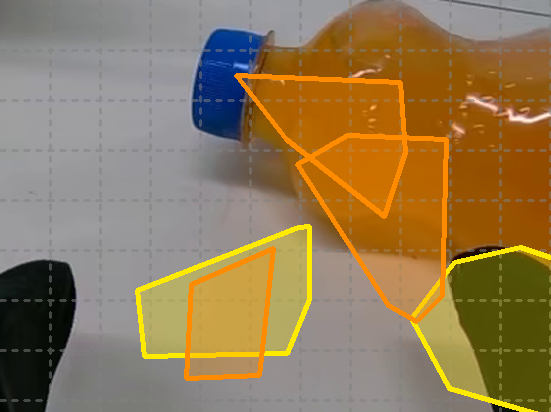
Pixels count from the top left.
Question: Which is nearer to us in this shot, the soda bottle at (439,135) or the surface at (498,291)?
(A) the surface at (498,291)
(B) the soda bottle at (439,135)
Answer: A

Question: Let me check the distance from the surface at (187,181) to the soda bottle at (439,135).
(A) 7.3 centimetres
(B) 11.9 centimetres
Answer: A

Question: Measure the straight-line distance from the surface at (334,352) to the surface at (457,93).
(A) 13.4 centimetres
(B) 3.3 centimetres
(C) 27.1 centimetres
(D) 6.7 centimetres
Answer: D

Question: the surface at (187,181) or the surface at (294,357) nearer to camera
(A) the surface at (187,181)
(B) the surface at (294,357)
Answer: B

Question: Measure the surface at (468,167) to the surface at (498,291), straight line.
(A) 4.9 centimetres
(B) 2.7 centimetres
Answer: A

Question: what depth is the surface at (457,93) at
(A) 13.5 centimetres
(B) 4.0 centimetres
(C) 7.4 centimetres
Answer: A

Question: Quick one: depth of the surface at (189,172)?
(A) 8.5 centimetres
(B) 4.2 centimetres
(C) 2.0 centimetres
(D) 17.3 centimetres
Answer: D

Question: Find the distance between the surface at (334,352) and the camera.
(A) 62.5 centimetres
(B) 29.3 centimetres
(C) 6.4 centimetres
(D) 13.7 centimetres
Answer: D

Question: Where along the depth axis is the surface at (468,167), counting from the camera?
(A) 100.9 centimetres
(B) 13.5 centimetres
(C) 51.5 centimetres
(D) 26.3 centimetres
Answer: B

